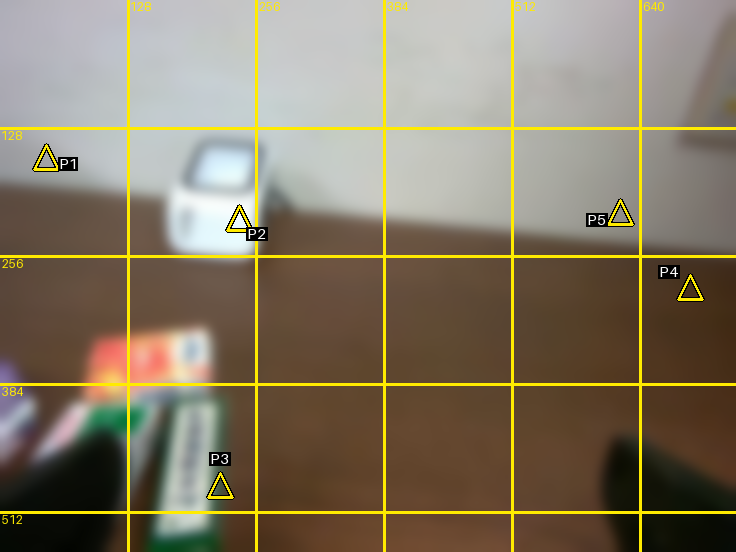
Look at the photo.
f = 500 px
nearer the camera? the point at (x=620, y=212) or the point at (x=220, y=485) point at (x=220, y=485)
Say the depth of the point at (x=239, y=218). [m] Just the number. 0.480
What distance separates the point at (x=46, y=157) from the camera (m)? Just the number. 0.620
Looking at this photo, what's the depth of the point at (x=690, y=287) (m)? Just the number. 0.547
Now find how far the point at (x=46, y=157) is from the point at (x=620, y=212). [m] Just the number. 0.723
